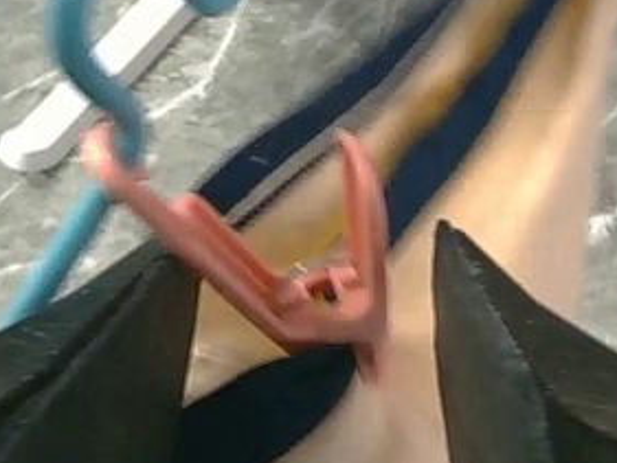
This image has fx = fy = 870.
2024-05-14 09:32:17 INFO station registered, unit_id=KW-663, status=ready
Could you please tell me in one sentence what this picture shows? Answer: A blurry close-up shows a coral-pink plastic clip between two dark gripper fingers, with striped fabric behind it and a grey, marble-look surface below.
quick q: the point at 512,409 farther from cam than the point at 470,360? (Y/N) Answer: N
Is the point at 369,255 more remote from the camera than the point at 121,382? (Y/N) Answer: Y
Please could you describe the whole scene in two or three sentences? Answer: Two dark gripper fingers reach in from the lower corners, with a coral-pink plastic clip between them. Behind it lies beige fabric with navy and mustard-yellow stripes, on a grey surface with pale veins. At the upper left there are a curved blue-teal rod and a white bar-shaped object, and much of the image is blurred.
The pink clip near 277,284 is how far from the camera? Answer in m. Round it. Leave out the unit. Answer: 0.15
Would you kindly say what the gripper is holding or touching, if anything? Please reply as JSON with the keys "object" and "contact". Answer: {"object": "coral-pink plastic clip", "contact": "between the gripper fingers; a firm grip can't be confirmed from this view"}
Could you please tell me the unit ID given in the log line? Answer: KW-663
